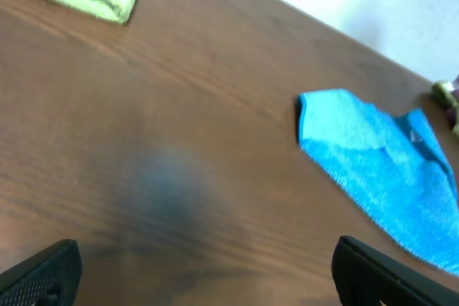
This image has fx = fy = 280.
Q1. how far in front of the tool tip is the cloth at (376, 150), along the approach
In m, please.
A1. The along-axis distance from the fingertips to the cloth at (376, 150) works out to 0.28 m.

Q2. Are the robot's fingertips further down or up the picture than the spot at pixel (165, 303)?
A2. In the picture, the robot's fingertips appear further up.

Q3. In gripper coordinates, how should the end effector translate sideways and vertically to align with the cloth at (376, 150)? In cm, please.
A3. The sideways and vertical offset from the gripper's axis to the cloth at (376, 150) is 25 cm right and 10 cm down.

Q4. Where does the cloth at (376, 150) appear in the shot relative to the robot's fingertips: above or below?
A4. In the shot, the cloth at (376, 150) is above the robot's fingertips.

